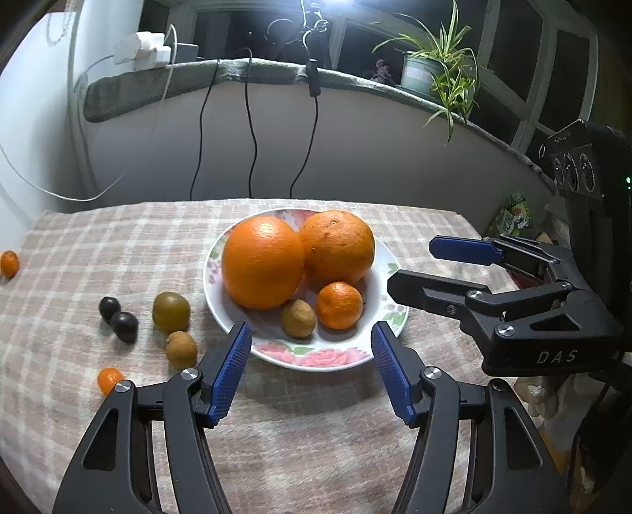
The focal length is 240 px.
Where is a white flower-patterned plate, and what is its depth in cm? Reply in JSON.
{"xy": [316, 358], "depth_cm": 15.3}
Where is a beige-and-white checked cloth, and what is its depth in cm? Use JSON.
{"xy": [119, 245], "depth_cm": 21.7}
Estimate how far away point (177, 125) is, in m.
0.329
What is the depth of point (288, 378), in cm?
16.3
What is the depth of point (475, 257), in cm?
15.6
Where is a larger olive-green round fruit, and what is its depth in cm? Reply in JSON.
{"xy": [171, 311], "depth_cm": 16.1}
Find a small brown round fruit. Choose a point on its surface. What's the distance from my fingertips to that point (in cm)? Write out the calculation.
Where the fingertips would meet: at (311, 326), depth ≈ 13.1 cm
Small brown round fruit: at (298, 317), depth ≈ 17.2 cm
Forward = object depth − fingertip depth = 17.2 − 13.1 = 4.1 cm
Right of the fingertips ≈ -0.9 cm
Down from the fingertips ≈ 0.4 cm
Distance = √(forward² + right² + down²) = √(4.1² + (-0.9)² + 0.4²) = 4.2 cm
